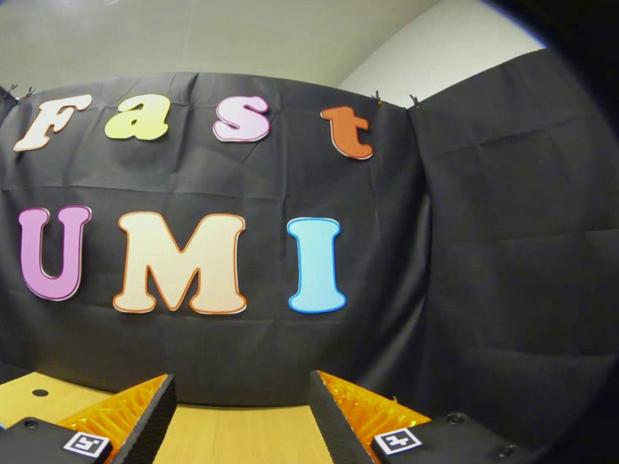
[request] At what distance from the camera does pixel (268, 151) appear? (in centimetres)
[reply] 84.9 cm
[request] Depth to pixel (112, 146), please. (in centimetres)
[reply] 65.2 cm
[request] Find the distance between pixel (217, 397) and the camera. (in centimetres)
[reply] 58.9 cm
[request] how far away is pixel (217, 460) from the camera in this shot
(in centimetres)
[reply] 34.1 cm
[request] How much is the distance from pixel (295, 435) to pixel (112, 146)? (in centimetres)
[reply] 111.6 cm
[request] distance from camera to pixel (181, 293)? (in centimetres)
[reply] 63.1 cm
